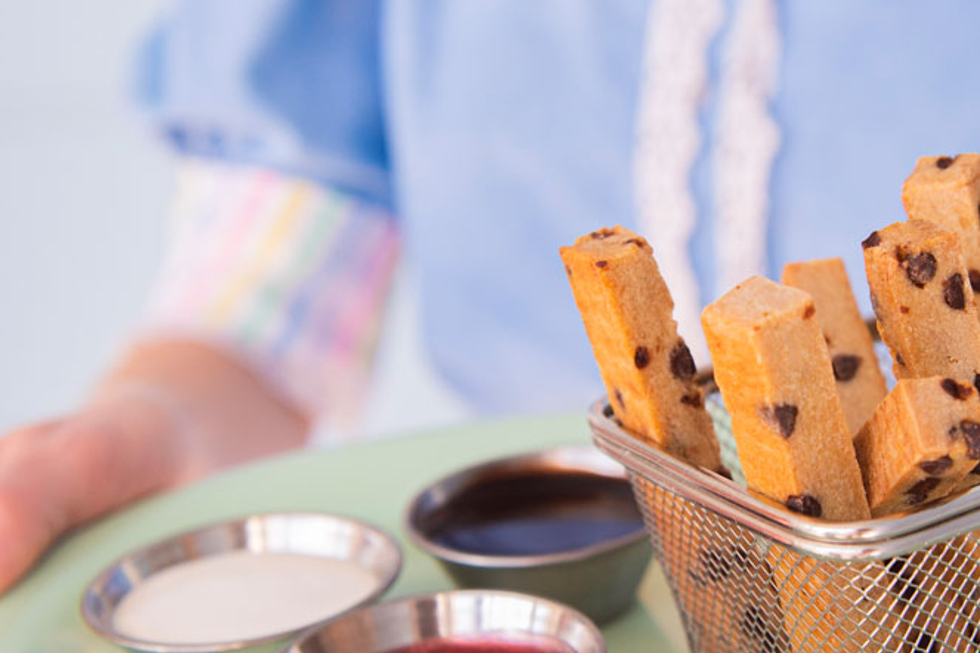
depth of the dipping cup with white sauce seen at <234, 602> = 39.8cm
the wire fry basket/the dipping cup with dark chocolate sauce seen at <538, 528> closer to camera = the wire fry basket
3D dist the dipping cup with dark chocolate sauce seen at <538, 528> to the wire fry basket seen at <968, 584> = 13.4cm
